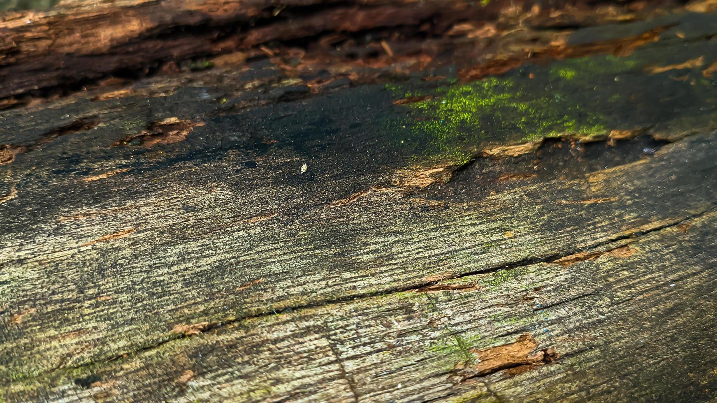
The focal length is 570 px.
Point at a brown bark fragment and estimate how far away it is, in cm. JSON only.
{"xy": [508, 358], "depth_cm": 20.2}
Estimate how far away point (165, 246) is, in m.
0.208
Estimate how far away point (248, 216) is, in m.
0.217
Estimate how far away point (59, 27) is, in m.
0.221
